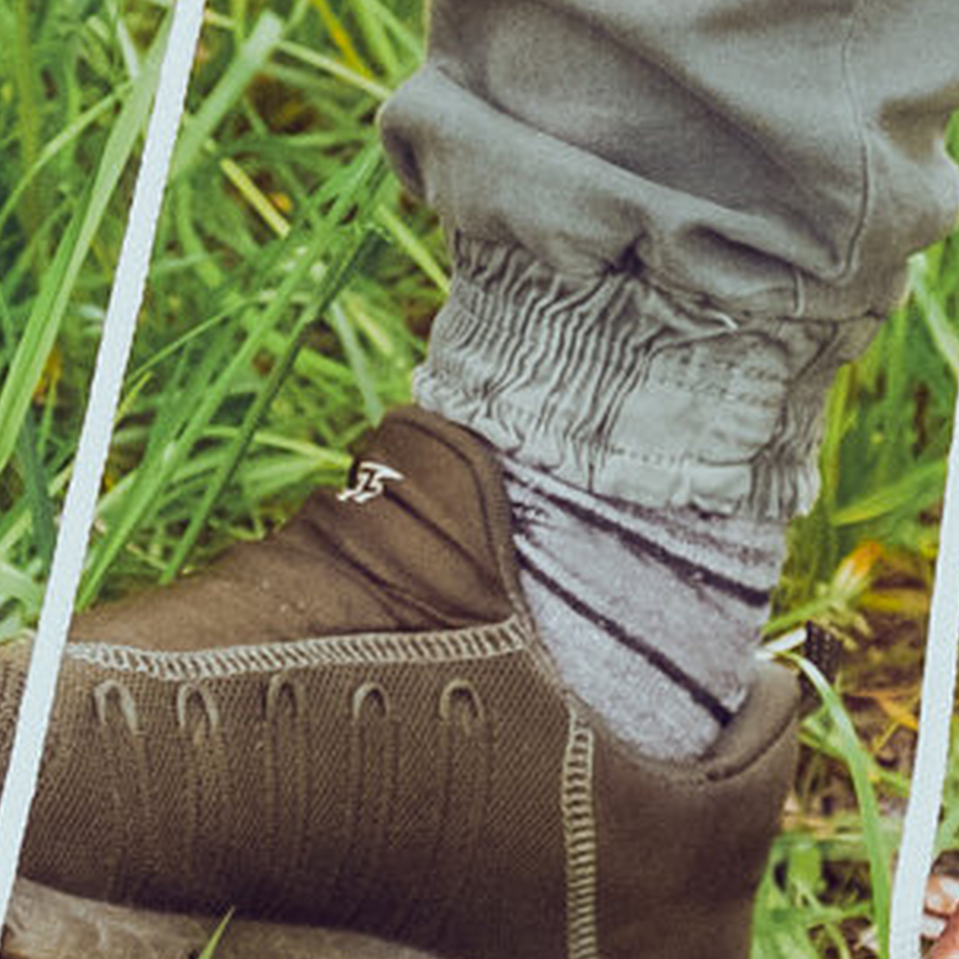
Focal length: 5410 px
So how far is the gray sock at (644,606) from the brown shoe on ground at (276,802)? Round it.
Answer: 0.1 metres
